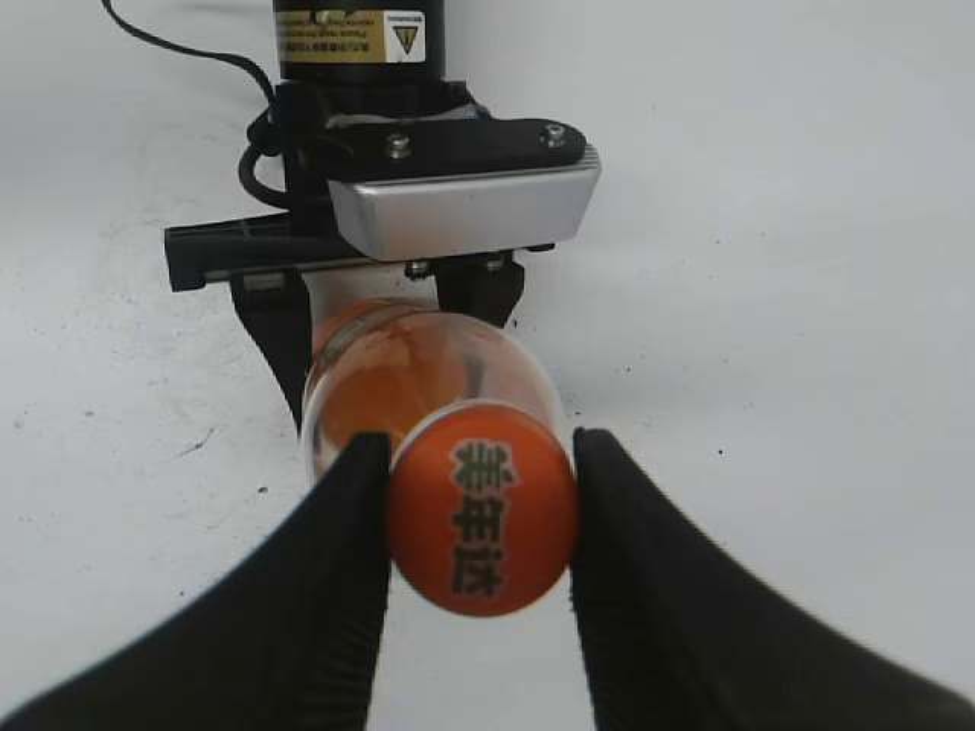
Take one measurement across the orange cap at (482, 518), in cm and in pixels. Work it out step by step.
True size: about 3.0 cm
Opposite edges: (482, 404), (482, 616)
Apparent size = 616 - 404 = 212 px
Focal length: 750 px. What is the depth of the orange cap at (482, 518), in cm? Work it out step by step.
Distance = focal length * true size / apparent size = 750 * 3.0 / 212 = 10.6 cm
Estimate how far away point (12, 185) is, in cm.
30.5
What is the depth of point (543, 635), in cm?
36.7
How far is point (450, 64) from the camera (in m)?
0.342
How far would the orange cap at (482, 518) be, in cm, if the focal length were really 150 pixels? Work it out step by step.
Distance = focal length * true size / apparent size = 150 * 3.0 / 212 = 2.1 cm
